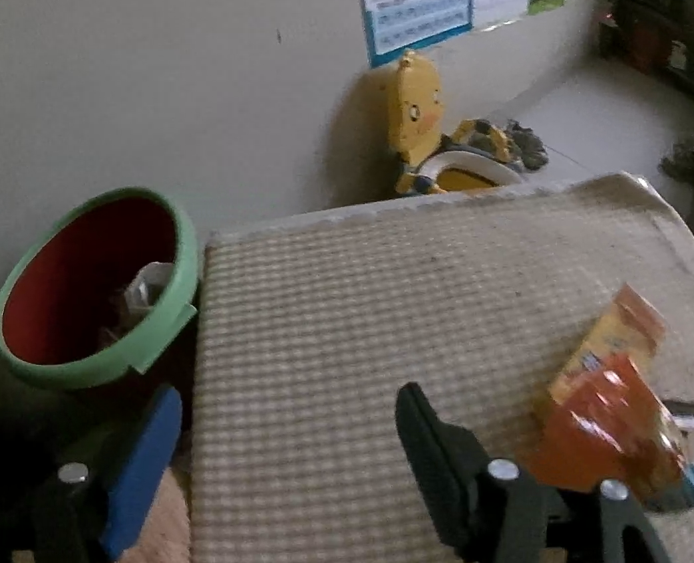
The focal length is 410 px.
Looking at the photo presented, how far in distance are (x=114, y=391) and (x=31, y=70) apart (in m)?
0.396

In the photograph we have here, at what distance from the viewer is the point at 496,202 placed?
397 millimetres

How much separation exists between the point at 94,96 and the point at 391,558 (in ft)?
1.912

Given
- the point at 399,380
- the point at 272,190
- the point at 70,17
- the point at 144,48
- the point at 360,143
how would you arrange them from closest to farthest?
the point at 399,380, the point at 70,17, the point at 144,48, the point at 272,190, the point at 360,143

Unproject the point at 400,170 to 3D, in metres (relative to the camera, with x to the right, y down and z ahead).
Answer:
(0.121, -0.239, 0.864)

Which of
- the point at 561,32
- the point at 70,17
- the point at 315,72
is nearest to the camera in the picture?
the point at 70,17

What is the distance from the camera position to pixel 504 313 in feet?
1.044

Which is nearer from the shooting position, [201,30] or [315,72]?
[201,30]

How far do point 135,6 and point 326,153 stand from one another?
0.472 m

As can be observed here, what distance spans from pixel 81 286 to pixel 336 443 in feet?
1.321

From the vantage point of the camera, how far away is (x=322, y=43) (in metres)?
0.624

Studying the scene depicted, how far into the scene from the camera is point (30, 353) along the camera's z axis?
35.0 cm

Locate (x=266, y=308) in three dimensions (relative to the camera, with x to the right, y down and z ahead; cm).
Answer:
(-6.7, 2.3, 33.7)

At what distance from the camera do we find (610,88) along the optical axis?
4.817ft

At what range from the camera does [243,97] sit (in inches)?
23.07

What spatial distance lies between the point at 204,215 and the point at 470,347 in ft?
1.716

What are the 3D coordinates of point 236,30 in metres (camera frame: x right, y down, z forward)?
(-0.150, -0.372, 0.507)

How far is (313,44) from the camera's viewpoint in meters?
0.613

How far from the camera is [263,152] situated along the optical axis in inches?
26.74

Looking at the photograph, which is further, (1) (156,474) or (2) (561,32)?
(2) (561,32)

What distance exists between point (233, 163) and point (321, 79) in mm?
222

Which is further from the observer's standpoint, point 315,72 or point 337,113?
point 337,113

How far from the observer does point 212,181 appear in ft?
2.098
